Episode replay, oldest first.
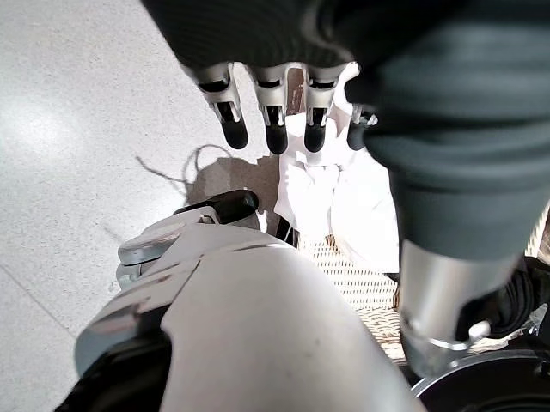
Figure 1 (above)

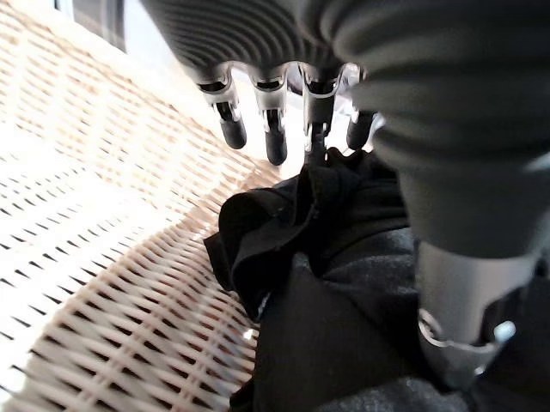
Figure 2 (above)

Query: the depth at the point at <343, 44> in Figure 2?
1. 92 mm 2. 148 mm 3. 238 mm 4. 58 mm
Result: 4.
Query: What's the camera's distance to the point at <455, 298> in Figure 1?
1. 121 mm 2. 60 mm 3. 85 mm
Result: 3.
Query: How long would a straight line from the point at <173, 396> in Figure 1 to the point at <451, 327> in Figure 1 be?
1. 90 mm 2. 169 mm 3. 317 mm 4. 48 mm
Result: 1.
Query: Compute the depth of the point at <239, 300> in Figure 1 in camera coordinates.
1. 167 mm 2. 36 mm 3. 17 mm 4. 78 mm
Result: 4.
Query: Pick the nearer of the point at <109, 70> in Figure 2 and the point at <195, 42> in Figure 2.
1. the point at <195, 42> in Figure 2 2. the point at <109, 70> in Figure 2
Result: 1.
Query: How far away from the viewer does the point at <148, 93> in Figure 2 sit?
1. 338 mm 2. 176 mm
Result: 2.
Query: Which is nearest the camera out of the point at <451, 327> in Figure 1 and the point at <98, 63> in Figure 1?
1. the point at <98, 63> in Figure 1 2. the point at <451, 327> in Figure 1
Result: 2.
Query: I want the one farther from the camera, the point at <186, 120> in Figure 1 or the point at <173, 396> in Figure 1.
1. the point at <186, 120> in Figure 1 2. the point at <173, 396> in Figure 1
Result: 1.
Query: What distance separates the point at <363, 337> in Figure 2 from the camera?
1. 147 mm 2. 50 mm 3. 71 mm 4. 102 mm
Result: 3.
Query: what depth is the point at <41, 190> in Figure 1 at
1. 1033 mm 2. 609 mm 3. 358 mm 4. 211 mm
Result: 2.
